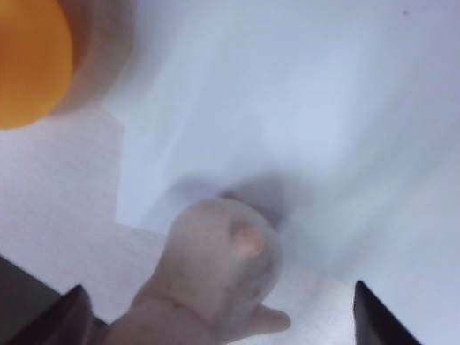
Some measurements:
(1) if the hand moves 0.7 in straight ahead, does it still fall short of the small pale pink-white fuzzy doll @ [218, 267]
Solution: nope
